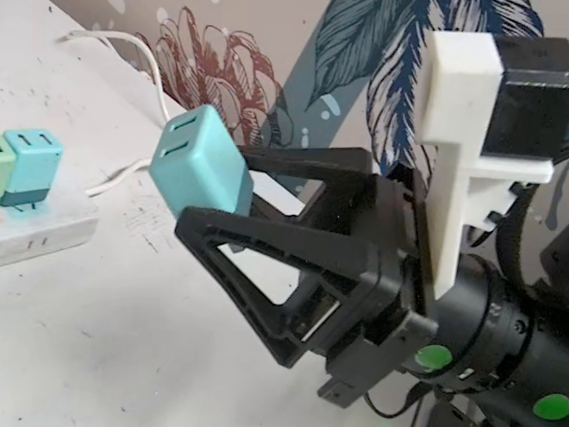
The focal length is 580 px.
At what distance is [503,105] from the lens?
21.4cm

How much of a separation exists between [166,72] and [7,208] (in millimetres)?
457

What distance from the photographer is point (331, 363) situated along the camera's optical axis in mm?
254

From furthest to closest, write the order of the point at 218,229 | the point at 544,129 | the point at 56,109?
the point at 56,109
the point at 218,229
the point at 544,129

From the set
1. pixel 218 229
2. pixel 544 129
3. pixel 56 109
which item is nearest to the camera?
pixel 544 129

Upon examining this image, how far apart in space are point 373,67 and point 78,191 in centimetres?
38.8

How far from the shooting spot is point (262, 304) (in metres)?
0.259

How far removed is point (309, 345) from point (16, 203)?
0.250 meters

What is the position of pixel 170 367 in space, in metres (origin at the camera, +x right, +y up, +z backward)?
(-0.082, -0.103, -0.401)

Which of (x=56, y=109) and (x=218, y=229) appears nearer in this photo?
(x=218, y=229)

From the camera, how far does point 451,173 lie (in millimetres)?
230

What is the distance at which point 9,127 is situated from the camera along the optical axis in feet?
1.656

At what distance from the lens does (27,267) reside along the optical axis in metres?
0.393

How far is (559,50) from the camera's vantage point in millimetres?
219

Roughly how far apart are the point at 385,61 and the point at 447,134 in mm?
492

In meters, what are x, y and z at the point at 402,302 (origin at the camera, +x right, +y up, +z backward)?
(0.042, -0.033, -0.235)

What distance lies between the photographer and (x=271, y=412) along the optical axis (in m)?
0.426

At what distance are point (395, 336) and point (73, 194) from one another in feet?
0.959

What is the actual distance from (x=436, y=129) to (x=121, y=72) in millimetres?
580

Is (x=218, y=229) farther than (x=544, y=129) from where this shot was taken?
Yes

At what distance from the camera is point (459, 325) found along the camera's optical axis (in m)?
0.269

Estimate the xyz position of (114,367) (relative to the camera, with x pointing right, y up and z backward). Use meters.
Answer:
(-0.115, -0.097, -0.372)
